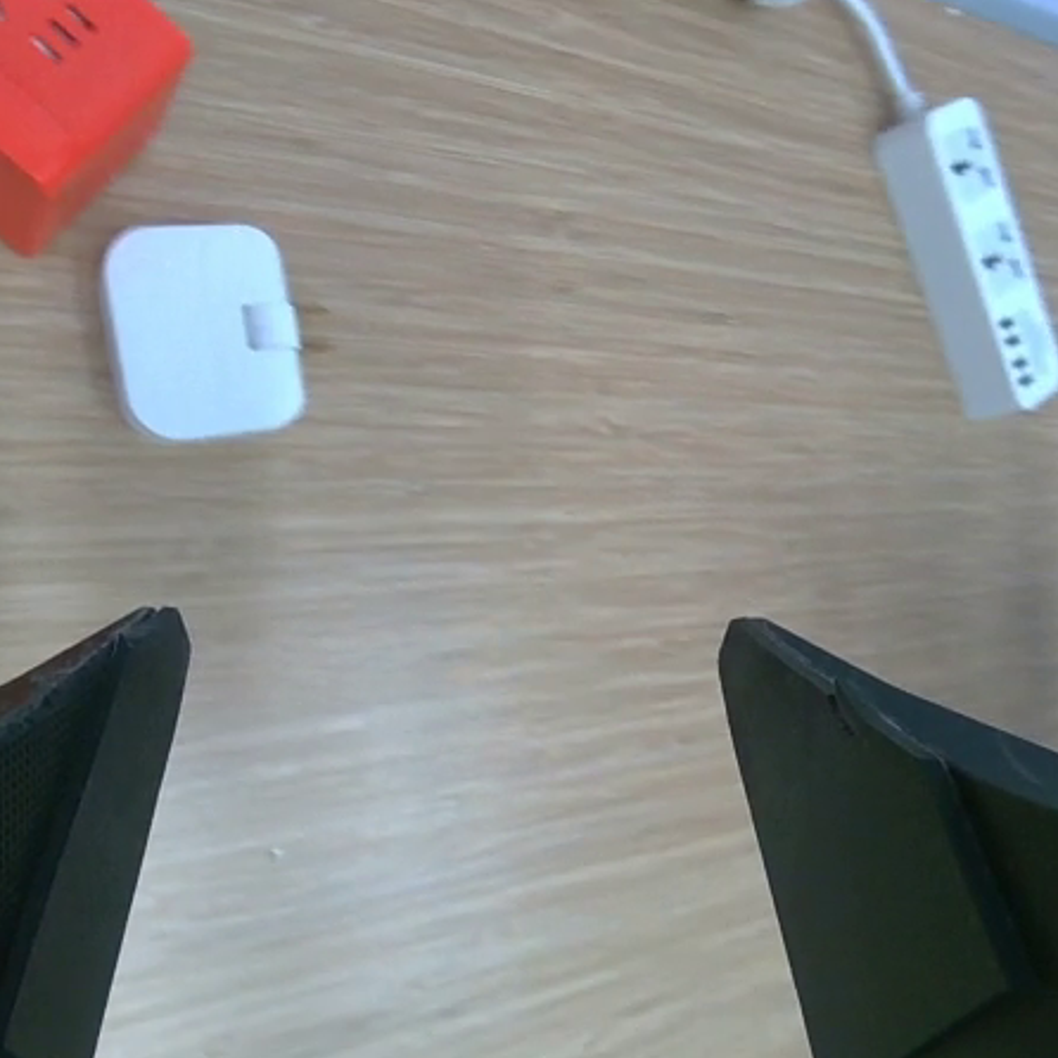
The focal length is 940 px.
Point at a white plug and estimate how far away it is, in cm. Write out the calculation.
Location: (947, 183)
Opposite edges: (922, 111), (1024, 410)
Span in pixels = √((1024 - 922)² + (410 - 111)²) = 316 px
True span ≈ 15.7 cm
Distance from the camera = focal length × true span / span in pixels = 940 × 15.7 / 316 = 46.7 cm
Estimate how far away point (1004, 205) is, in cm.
47.1
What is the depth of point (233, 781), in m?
0.29
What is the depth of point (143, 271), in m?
0.27
